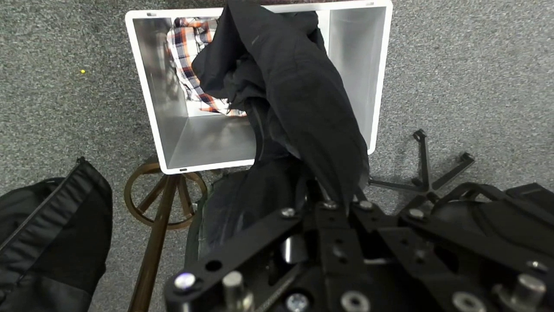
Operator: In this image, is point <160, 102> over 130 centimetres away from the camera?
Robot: no
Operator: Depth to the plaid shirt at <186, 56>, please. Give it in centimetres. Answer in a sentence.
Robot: The depth of the plaid shirt at <186, 56> is 93.8 centimetres.
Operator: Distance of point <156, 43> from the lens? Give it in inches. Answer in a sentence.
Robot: Point <156, 43> sits 33.7 inches from the camera.
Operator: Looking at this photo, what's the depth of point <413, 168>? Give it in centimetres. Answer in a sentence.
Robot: Relative to the camera, point <413, 168> sits at a depth of 182.4 centimetres.
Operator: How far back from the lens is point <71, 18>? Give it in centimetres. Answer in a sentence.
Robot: Point <71, 18> appears at a camera distance of 124.3 centimetres.
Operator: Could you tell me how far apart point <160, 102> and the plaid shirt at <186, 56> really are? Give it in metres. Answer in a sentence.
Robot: The actual distance between point <160, 102> and the plaid shirt at <186, 56> is close to 0.203 metres.
